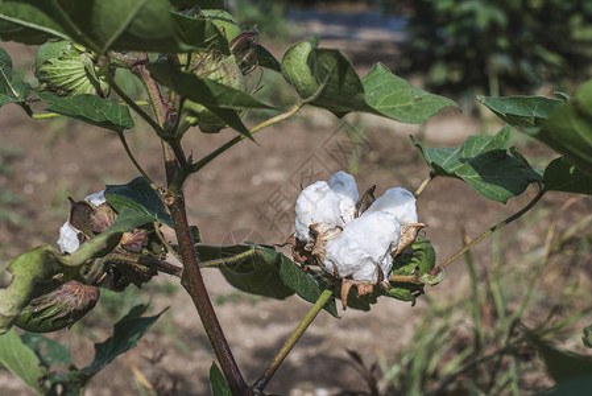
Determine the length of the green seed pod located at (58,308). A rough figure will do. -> 0.05 m
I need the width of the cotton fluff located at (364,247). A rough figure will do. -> 0.03 m
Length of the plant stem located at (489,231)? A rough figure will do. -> 0.08 m
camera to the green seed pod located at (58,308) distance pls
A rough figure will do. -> 0.52 m
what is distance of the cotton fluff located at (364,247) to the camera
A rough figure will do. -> 0.49 m
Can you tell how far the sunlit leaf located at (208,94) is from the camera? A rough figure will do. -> 0.43 m
